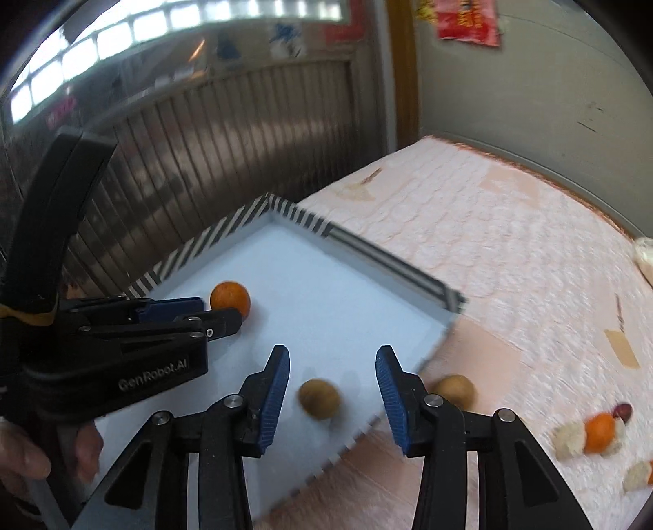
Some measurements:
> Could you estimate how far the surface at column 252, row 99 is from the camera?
0.304 m
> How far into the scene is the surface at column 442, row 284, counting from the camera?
0.154 m
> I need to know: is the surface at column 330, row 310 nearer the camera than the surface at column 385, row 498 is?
No
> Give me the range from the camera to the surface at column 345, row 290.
0.204 m
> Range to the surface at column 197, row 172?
0.313 m
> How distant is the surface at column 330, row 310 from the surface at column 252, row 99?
0.361 m
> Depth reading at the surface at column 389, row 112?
0.516 m
